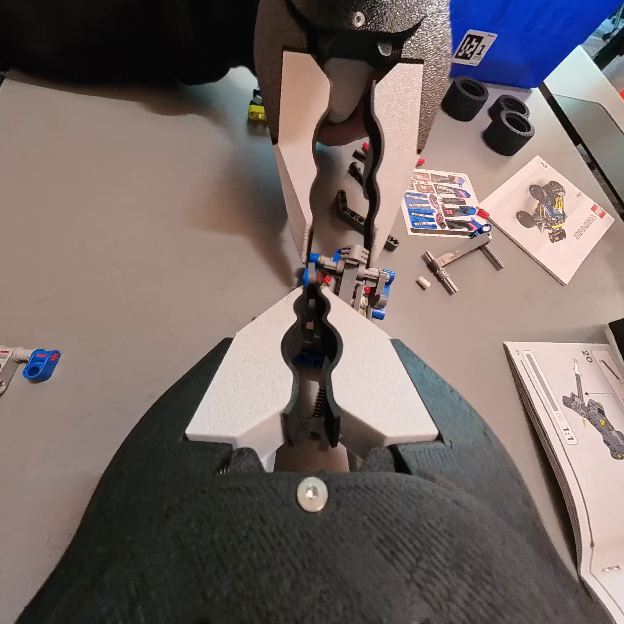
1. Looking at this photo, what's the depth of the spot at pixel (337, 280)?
15.7 centimeters
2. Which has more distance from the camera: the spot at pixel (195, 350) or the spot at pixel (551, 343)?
the spot at pixel (551, 343)
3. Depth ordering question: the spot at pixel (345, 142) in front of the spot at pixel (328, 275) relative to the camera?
no
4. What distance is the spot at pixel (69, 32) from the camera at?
17.7 centimeters
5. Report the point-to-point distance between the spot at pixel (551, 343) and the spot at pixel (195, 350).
26.3 centimeters
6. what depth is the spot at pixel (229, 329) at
16.2 centimeters
